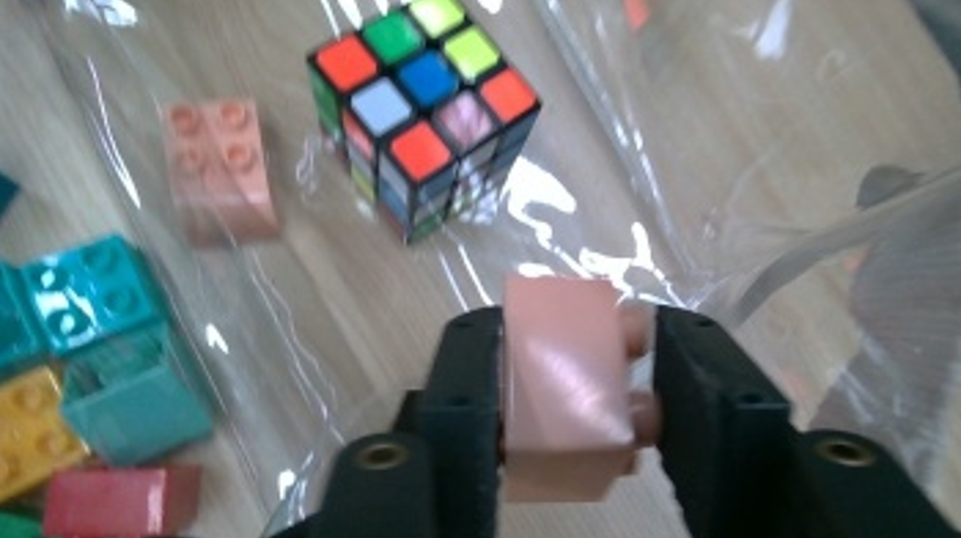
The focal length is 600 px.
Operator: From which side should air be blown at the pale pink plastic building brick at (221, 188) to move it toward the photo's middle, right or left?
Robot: Left
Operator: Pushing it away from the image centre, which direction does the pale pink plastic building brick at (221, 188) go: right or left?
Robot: Left
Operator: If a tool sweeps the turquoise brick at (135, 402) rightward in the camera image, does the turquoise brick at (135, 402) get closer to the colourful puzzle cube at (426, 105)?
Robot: Yes
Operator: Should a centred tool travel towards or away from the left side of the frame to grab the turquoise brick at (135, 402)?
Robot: Towards
